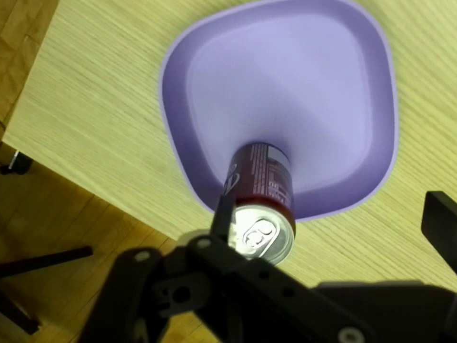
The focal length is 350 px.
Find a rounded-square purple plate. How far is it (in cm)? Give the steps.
Location: (285, 71)
Endpoints: (162, 110), (397, 110)
Apparent size = 397 - 162 = 235 px
Physical size ≈ 18.6 cm
Depth = focal length × physical size / apparent size = 350 × 18.6 / 235 = 27.7 cm
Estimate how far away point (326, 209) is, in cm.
31.8
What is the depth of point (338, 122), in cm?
30.6
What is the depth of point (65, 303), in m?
1.426
